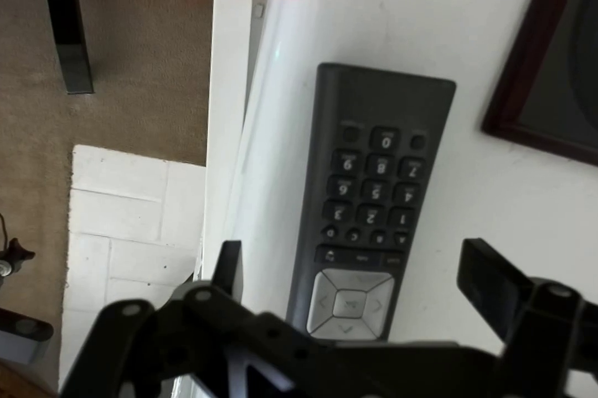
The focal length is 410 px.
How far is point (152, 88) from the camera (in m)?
1.330
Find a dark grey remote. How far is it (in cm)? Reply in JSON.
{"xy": [381, 109], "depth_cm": 14.7}
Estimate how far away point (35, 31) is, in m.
1.226
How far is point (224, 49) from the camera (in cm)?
29.6
